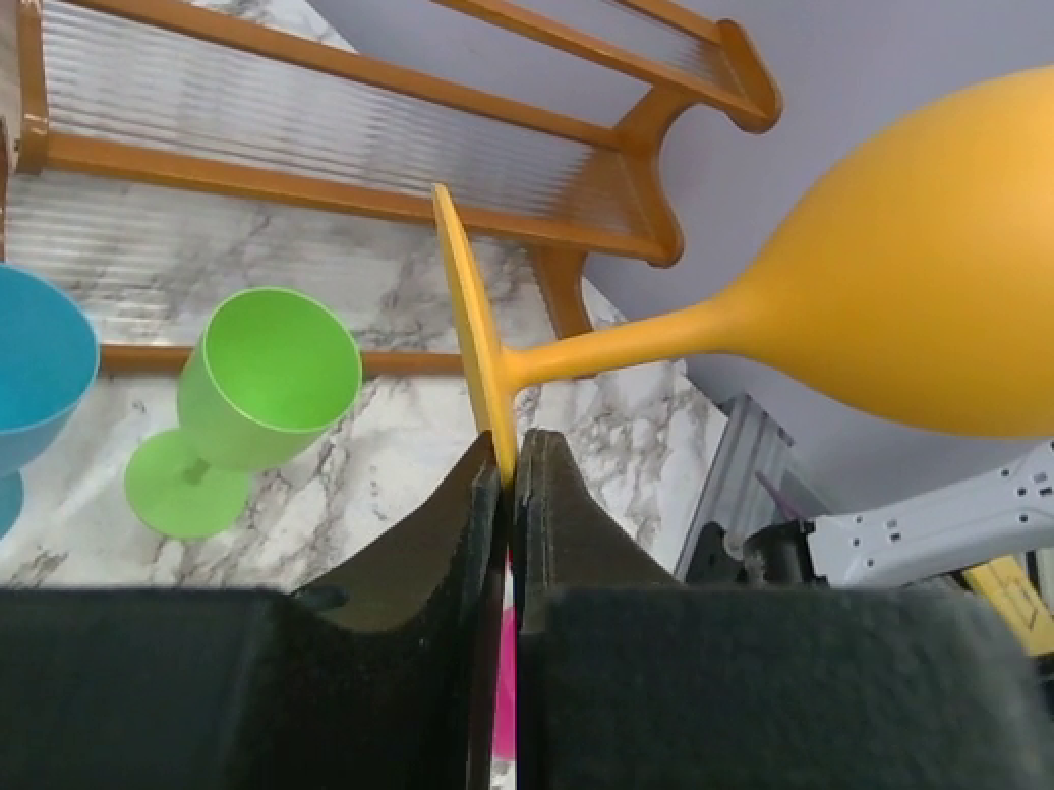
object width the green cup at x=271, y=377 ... 2.7 inches
